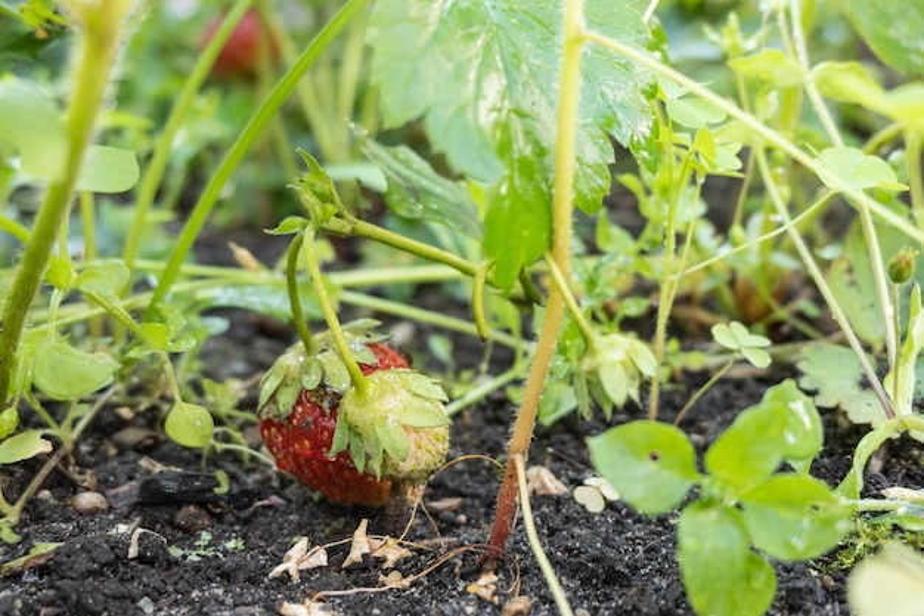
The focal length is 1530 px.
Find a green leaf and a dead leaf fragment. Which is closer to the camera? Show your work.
Green leaf: pixel (518, 211), depth ~ 26.6 cm
Dead leaf fragment: pixel (300, 559), depth ~ 29.3 cm
Compare the depths: 26.6 < 29.3
Closer: green leaf
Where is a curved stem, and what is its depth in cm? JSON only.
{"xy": [822, 284], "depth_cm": 30.9}
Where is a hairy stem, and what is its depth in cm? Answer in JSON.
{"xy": [332, 316], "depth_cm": 27.9}
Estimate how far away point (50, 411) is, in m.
0.352
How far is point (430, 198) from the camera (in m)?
0.324
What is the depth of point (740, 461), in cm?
24.1
